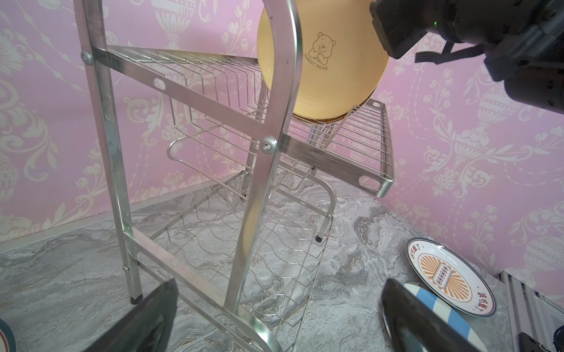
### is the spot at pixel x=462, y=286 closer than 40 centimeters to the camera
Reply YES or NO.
NO

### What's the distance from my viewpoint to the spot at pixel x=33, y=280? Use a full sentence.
Measured from the camera, the spot at pixel x=33, y=280 is 31.5 centimeters away.

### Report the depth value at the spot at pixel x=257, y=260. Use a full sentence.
Seen from the camera, the spot at pixel x=257, y=260 lies at a depth of 44.7 centimeters.

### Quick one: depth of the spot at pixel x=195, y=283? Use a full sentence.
The spot at pixel x=195, y=283 sits 22.5 centimeters from the camera.

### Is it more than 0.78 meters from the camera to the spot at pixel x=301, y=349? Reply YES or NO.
NO

